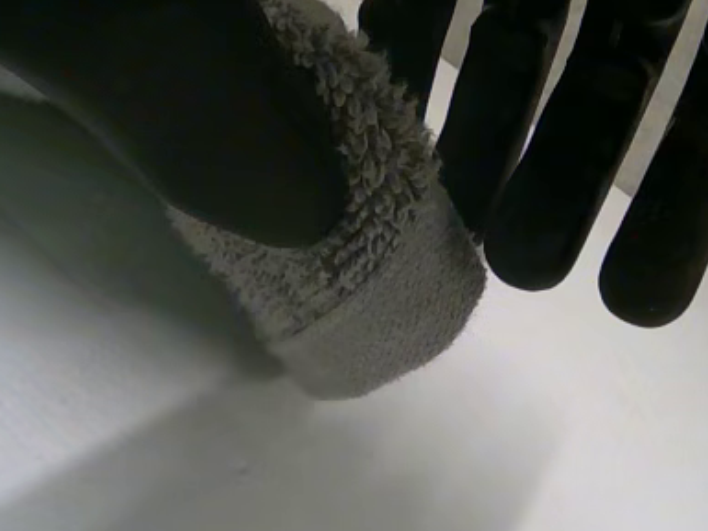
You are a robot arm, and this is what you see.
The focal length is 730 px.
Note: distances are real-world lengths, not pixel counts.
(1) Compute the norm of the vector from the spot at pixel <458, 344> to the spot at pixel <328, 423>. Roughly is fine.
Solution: It's about 3 inches.
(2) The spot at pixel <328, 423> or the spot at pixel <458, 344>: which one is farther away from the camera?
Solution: The spot at pixel <458, 344>.
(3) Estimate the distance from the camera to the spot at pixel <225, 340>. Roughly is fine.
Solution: It's 8 inches away.
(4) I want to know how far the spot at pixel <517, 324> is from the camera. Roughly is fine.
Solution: That's 12 inches.
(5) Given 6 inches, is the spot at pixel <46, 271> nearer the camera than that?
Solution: no
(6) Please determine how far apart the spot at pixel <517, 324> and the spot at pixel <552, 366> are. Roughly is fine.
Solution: Around 1 inch.
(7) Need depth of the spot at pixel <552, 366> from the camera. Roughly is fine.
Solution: Roughly 12 inches from the viewpoint.
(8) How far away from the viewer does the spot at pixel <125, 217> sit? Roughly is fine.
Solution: About 9 inches from the camera.
